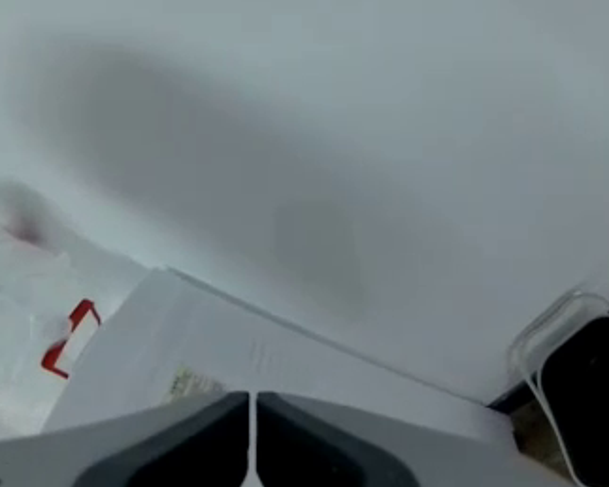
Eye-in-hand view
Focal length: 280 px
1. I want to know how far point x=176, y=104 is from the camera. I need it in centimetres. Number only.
28.2
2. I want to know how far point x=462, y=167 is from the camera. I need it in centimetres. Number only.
30.7
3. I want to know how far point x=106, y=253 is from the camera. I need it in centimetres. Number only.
38.0
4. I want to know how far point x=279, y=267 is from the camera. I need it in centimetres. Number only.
38.2
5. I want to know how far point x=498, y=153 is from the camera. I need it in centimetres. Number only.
29.5
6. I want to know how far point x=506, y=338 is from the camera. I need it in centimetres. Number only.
43.6
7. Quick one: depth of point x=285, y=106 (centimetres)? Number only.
28.3
